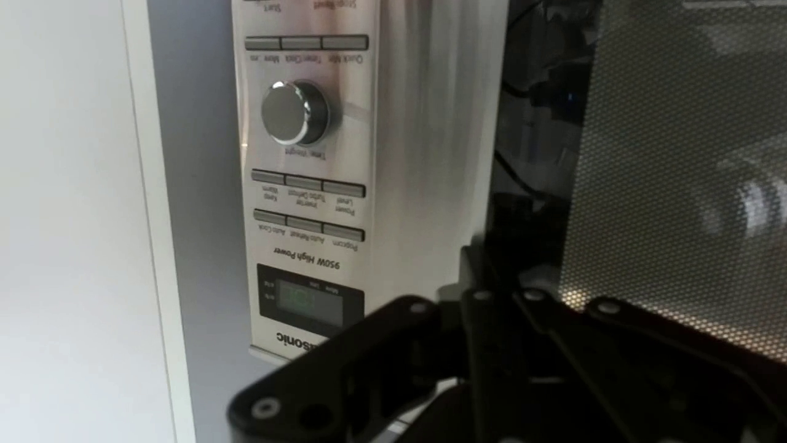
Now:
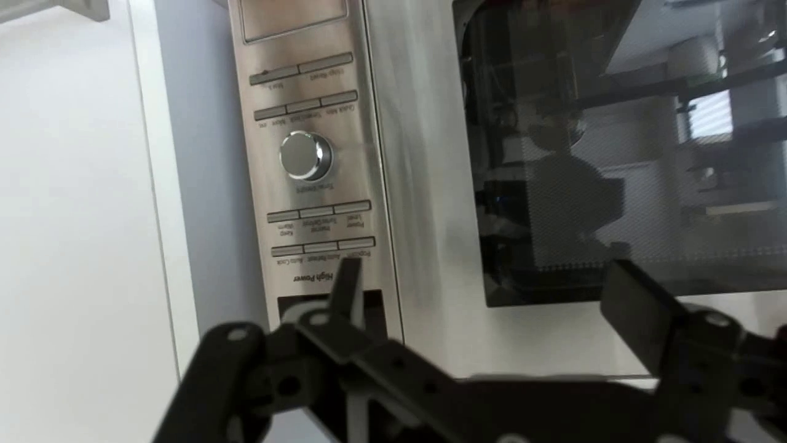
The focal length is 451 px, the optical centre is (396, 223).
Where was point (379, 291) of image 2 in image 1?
[361, 294]
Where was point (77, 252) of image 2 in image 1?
[68, 159]
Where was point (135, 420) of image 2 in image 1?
[121, 337]
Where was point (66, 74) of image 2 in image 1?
out of view
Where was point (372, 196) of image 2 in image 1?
[368, 181]
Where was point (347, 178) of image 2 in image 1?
[341, 151]
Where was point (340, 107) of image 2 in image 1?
[346, 55]
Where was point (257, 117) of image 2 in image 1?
[248, 45]
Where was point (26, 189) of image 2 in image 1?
[20, 77]
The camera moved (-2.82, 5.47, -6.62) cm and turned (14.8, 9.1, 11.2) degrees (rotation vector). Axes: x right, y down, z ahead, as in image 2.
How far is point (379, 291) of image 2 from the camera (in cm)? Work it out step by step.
Match in image 1: (361, 294)
Lens distortion: small
With the camera's turn undone = (361, 294) rotated by (-14.8, -9.1, -11.2) degrees = (310, 438)
Parallax in y = 438 - 291 = 147 px
Pixels from centre = 438 - 223 = 215 px
Depth = (focal length * move down - pixels from centre * move ahead) / parallax = (451 * 5.47 - 215 * (-6.62)) / 147 = (2466.97 - (-1423.3)) / 147 = 3890.27 / 147 = 26.5 cm
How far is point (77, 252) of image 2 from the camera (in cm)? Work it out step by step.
Match in image 1: (68, 159)
Lens distortion: small
With the camera's turn undone = (68, 159) rotated by (-14.8, -9.1, -11.2) degrees = (-59, 359)
Parallax in x = -59 - 77 = -136 px
Pixels from centre = -59 - 396 = -455 px
Depth = (focal length * move right - pixels from centre * move ahead) / parallax = (451 * (-2.82) - (-455) * (-6.62)) / (-136) = (-1271.82 - 3012.1) / (-136) = -4283.92 / (-136) = 31.5 cm
